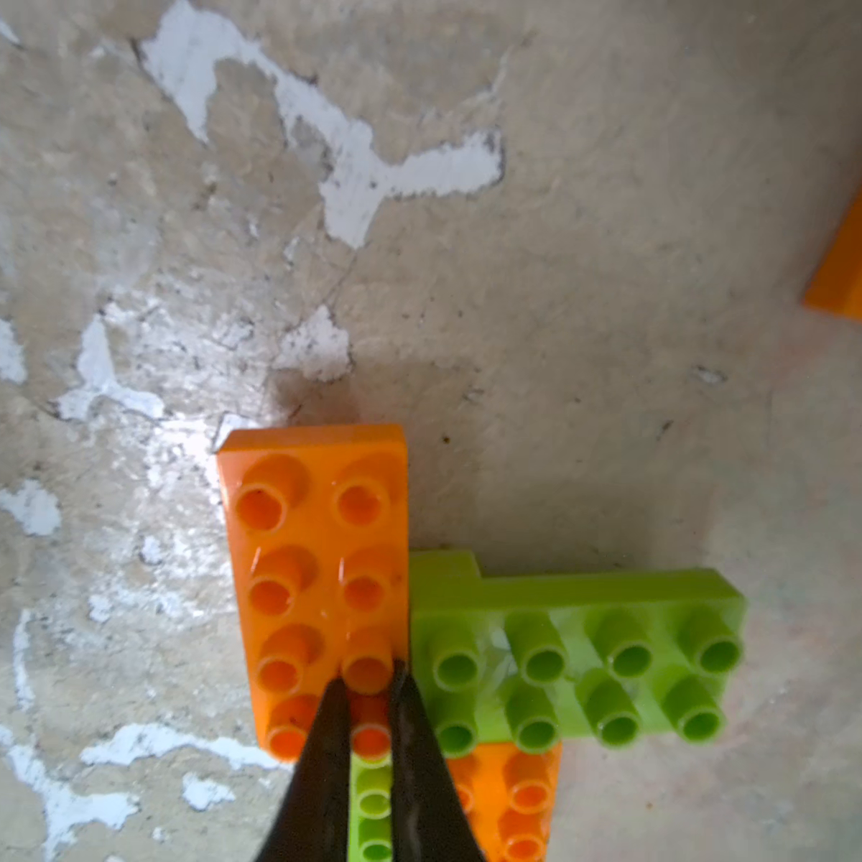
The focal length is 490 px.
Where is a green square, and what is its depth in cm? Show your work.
Pixel: (548, 659)
Endpoints: (411, 654), (741, 648)
Apparent size = √((741 − 411)² + (654 − 648)²) = 330 px
Actual size ≈ 6.1 cm
Distance = focal length × actual size ÷ apparent size = 490 × 6.1 ÷ 330 = 9.1 cm
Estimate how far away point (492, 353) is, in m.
0.096
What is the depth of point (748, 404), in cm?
9.9
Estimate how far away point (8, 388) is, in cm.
10.0
